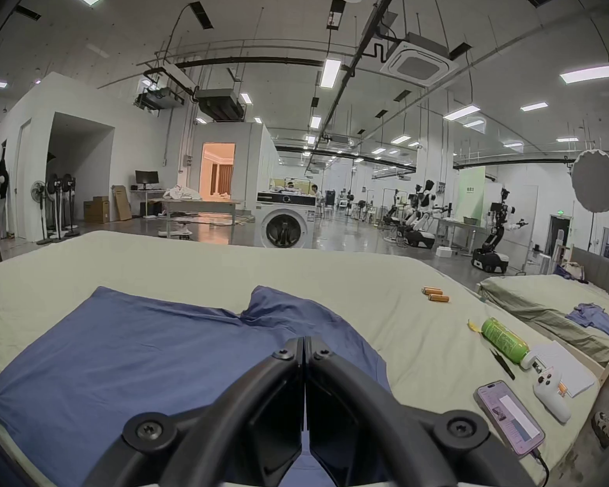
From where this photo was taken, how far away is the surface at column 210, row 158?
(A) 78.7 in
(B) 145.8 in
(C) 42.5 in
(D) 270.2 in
(D) 270.2 in
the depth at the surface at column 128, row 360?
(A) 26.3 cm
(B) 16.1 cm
(A) 26.3 cm
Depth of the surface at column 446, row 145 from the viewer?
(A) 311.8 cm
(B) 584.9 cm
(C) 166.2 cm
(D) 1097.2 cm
(B) 584.9 cm
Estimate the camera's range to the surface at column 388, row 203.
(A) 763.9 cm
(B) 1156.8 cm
(A) 763.9 cm
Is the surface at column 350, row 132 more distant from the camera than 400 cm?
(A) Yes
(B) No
(A) Yes
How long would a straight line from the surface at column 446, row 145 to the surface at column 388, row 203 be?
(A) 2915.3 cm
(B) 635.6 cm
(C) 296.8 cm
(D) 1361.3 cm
(C) 296.8 cm
